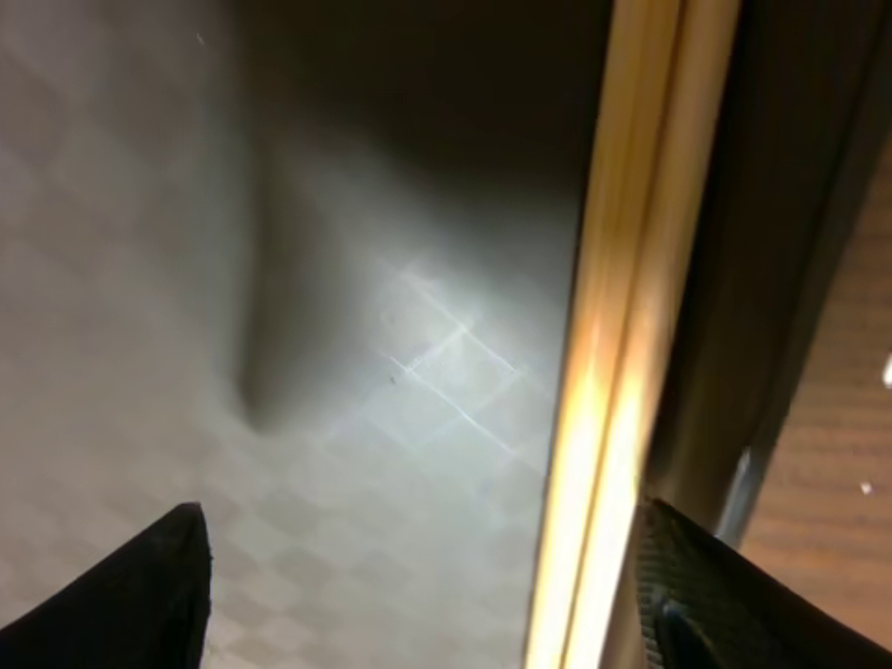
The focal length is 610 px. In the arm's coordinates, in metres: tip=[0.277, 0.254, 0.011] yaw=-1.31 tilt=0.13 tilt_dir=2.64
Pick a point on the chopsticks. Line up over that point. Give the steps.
Chopsticks: at (629, 335)
Spot straight below the gripper: (436, 462)
Error right in the picture ≈ 0.029 m
Error up in the picture ≈ 0.032 m
Picture right, in the arm's axes = (cos(yaw), sin(yaw)) = (cos(-1.31), sin(-1.31)) = (0.258, -0.966)
Picture up, in the arm's axes = (-sin(yaw), cos(yaw)) = (0.966, 0.258)
Move = error right × picture right + error up × picture up = 0.029 × (0.258, -0.966) + 0.032 × (0.966, 0.258) = (0.038, -0.020) m
Target = tip + move = (0.277, 0.254) + (0.038, -0.020) = (0.315, 0.234) m
Length of the move = √(0.038² + (-0.020)²) = 0.043 m
Lined up before moving (within 0.02 m)? 0.043 ≥ 0.02, so no
